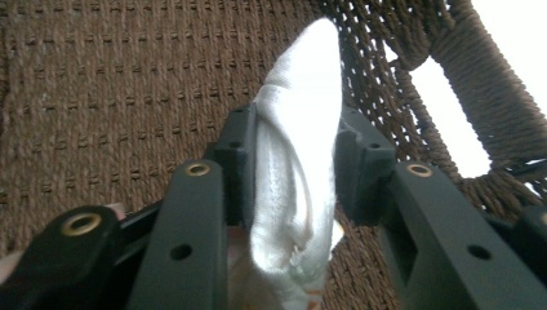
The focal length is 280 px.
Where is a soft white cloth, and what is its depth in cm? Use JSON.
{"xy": [298, 97], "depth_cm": 9.3}
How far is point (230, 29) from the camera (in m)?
0.232
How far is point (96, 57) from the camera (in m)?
0.189
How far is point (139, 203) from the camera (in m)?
0.166
